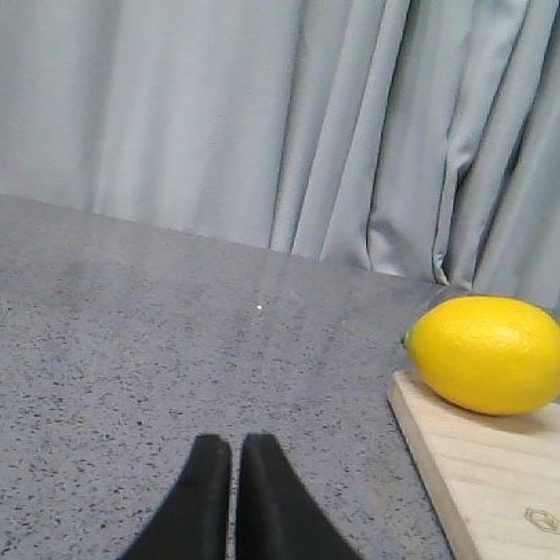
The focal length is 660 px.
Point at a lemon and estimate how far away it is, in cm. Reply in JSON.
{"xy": [493, 354], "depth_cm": 34.5}
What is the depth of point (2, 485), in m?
0.260
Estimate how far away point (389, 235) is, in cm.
72.4
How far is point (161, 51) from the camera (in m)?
0.674
